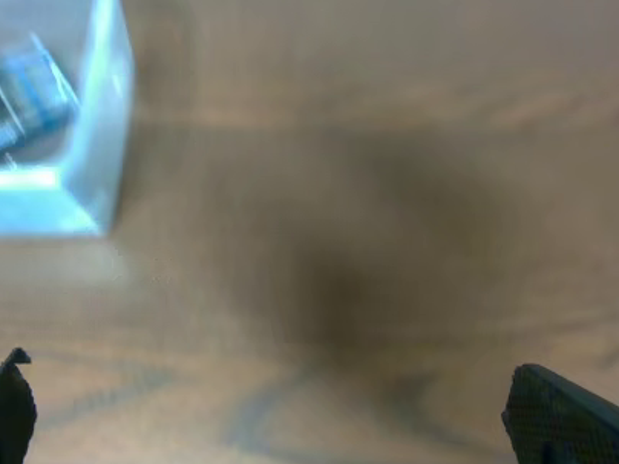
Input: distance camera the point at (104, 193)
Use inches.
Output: approximately 12.4 in
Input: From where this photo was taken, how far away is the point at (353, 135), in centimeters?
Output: approximately 37.8 cm
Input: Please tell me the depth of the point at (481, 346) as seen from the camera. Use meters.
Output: approximately 0.316 m
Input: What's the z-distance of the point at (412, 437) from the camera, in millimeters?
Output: approximately 291 mm
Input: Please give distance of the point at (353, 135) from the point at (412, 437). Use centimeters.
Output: approximately 21.0 cm
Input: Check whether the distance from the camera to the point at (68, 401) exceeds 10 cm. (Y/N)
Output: Y
